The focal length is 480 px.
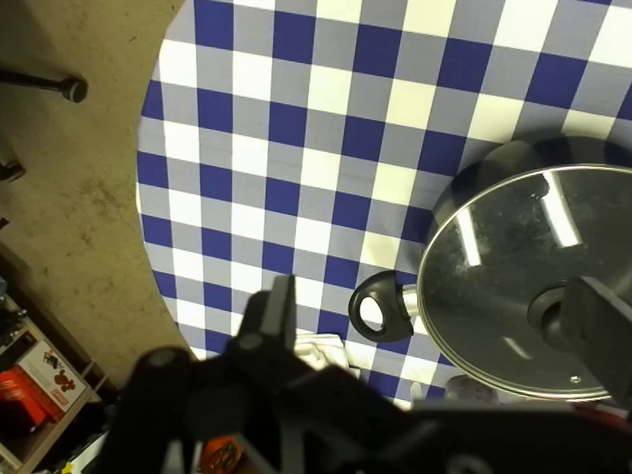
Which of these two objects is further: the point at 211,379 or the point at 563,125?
the point at 563,125

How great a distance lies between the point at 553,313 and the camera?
380 millimetres

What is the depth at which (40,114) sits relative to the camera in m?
1.543

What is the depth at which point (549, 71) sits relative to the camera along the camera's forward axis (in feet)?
1.380

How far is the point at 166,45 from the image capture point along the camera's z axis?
0.507m

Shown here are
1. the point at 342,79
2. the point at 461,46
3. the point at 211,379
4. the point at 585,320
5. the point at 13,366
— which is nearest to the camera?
the point at 211,379

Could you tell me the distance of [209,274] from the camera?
2.164 ft

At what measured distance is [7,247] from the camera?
6.183 feet

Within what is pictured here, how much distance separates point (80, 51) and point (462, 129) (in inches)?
51.13

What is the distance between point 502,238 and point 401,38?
202 mm

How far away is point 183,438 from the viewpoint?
0.296 feet

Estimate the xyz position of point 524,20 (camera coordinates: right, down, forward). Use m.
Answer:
(0.177, -0.185, 0.406)

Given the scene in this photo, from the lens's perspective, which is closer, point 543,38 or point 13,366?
point 543,38

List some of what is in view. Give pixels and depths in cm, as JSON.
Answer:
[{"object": "lid", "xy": [508, 276], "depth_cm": 40.8}]

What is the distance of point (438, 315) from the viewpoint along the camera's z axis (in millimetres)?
453

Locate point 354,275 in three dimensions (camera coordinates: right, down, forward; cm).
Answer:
(4.8, 4.7, 59.4)

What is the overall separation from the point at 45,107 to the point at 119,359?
1.074 meters

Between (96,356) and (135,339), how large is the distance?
0.263m
